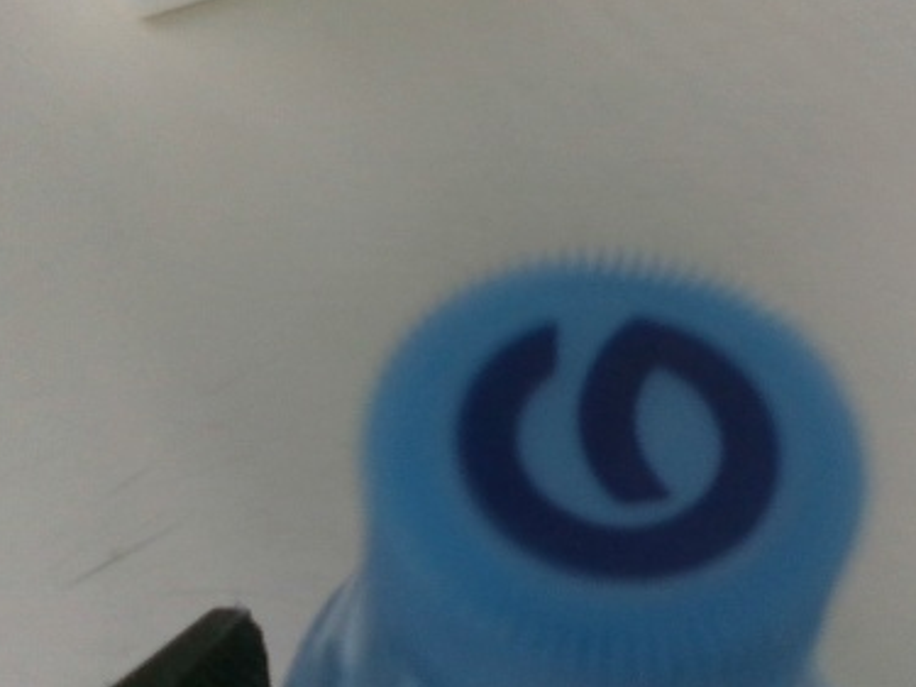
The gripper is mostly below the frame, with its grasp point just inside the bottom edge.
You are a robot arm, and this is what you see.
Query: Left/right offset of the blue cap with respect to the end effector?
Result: 0.9 centimetres right
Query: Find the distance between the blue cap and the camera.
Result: 27.3 centimetres
